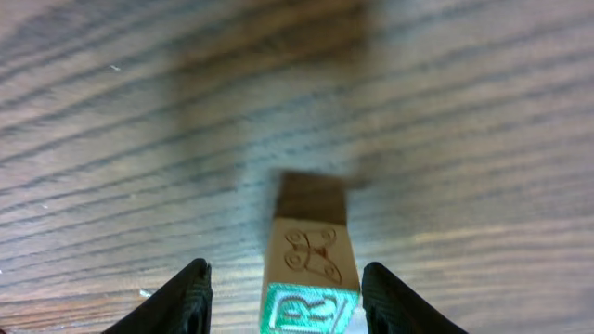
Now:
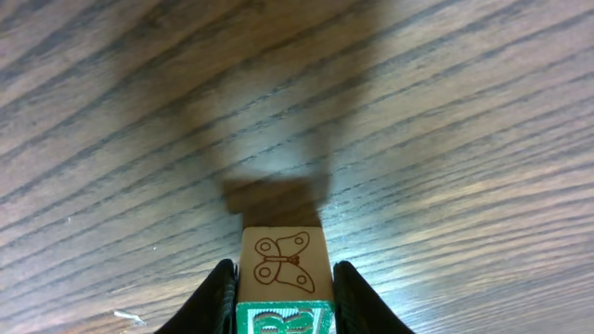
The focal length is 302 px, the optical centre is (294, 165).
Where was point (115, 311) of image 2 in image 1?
[141, 290]
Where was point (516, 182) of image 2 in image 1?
[532, 230]
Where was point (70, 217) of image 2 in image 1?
[133, 194]
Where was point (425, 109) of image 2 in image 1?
[473, 155]
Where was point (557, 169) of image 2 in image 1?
[569, 225]
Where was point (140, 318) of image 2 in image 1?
hidden
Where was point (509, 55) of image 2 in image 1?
[552, 123]
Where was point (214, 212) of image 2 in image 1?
[266, 212]
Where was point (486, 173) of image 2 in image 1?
[509, 219]
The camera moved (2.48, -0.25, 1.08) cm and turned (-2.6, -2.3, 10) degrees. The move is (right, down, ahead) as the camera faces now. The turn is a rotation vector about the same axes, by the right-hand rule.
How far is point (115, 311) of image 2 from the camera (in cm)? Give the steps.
Match in image 1: (141, 290)
Lens distortion: small
Without the rotation = (141, 290) rotated by (2.6, 2.3, -10) degrees = (180, 295)
Shift in x = 180 − 115 = 65 px
Pixels from centre = 180 − 294 = -114 px
Depth = (focal length × move right − pixels from centre × move ahead) ÷ shift = (302 × 2.48 − (-114) × 1.08) ÷ 65 = (748.96 − (-123.12)) ÷ 65 = 872.08 ÷ 65 = 13.4 cm
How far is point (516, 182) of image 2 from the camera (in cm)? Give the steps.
Match in image 1: (532, 230)
Lens distortion: small
Without the rotation = (532, 230) rotated by (2.6, 2.3, -10) degrees = (558, 173)
Shift in x = 558 − 516 = 42 px
Pixels from centre = 558 − 294 = 264 px
Depth = (focal length × move right − pixels from centre × move ahead) ÷ shift = (302 × 2.48 − 264 × 1.08) ÷ 42 = (748.96 − 285.12) ÷ 42 = 463.84 ÷ 42 = 11.0 cm
